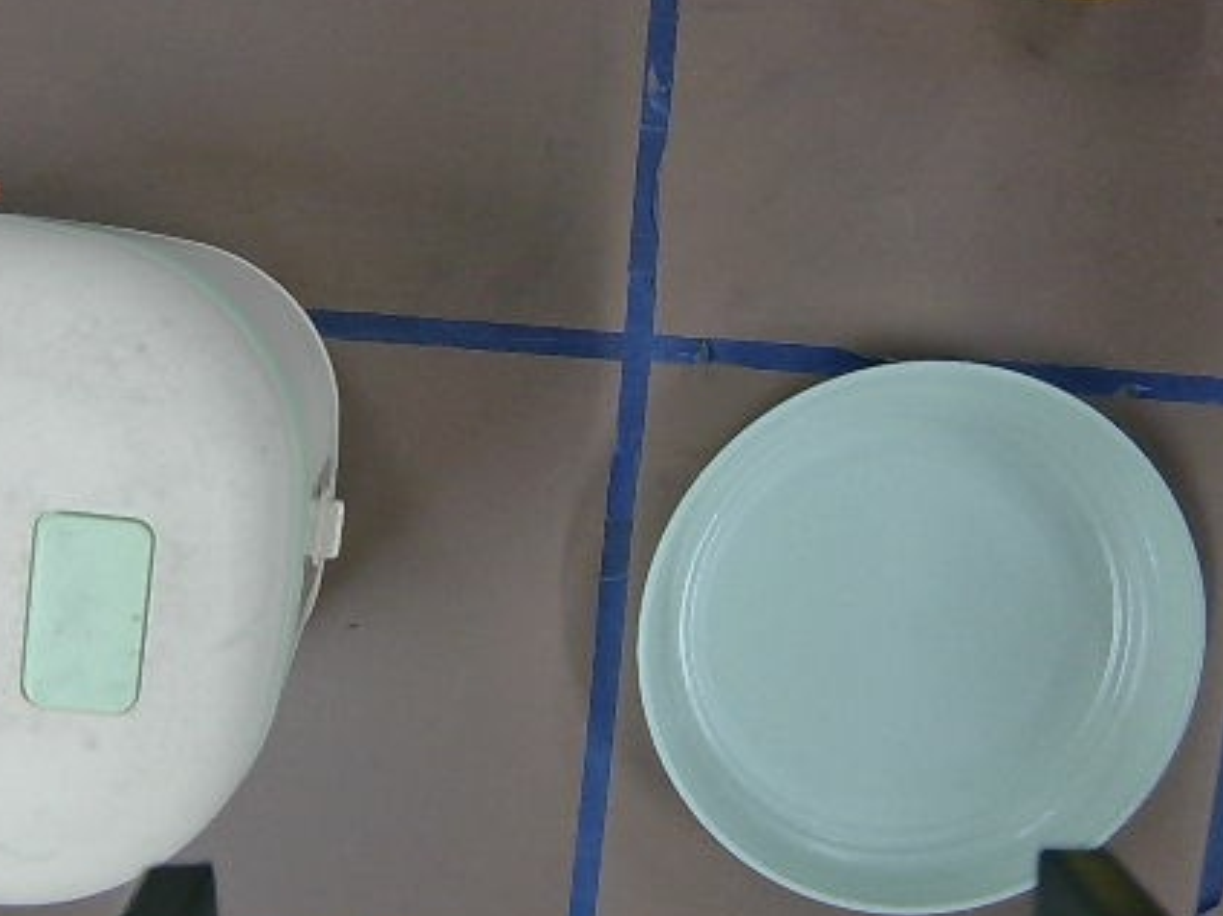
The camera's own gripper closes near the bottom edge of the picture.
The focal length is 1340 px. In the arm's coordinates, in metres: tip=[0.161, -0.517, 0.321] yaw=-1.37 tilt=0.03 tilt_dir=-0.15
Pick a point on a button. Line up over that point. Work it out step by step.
Button: pixel (91, 559)
Going straight down, the gripper lands at: (545, 501)
Error right in the image ≈ -0.106 m
Error up in the image ≈ 0.016 m, ignoring height (the point only appears below the landing spot because of the viewpoint)
Image right, in the arm's axes = (cos(yaw), sin(yaw)) = (cos(-1.37), sin(-1.37)) = (0.199, -0.980)
Image up, in the arm's axes = (-sin(yaw), cos(yaw)) = (0.980, 0.199)
Move = error right · image right + error up · image up = -0.106 · (0.199, -0.980) + 0.016 · (0.980, 0.199) = (-0.005, 0.107) m
New position = tip + move = (0.161, -0.517) + (-0.005, 0.107) = (0.156, -0.410) m
Distance to move = √((-0.005)² + 0.107²) = 0.107 m
Already lined up (within 0.02 m)? 0.107 ≥ 0.02, so no
